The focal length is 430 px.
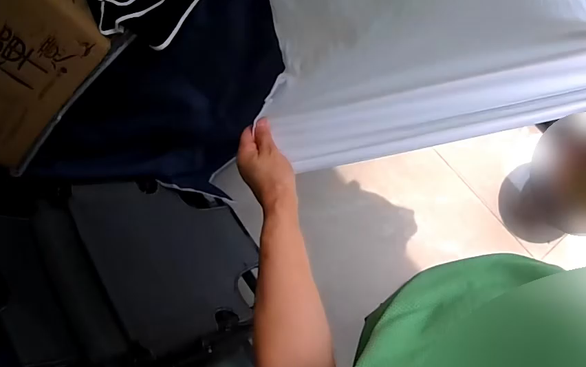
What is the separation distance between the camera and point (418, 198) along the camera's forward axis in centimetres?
129.2

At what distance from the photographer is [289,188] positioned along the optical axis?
485 millimetres

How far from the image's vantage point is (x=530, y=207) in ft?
3.730

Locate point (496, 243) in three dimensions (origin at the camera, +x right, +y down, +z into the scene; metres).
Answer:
(0.615, 0.196, 1.193)

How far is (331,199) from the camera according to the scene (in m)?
1.396

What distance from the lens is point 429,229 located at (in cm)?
126.2

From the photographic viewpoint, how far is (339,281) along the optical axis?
4.454 ft

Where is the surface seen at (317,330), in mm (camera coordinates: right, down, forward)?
(17, 140, 392)

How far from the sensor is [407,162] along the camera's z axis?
1315mm

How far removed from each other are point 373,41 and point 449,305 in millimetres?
272

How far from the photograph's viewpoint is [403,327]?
357 mm

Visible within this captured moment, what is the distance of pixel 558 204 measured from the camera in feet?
3.534

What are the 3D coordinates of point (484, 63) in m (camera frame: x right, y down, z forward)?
(0.198, -0.128, 0.401)
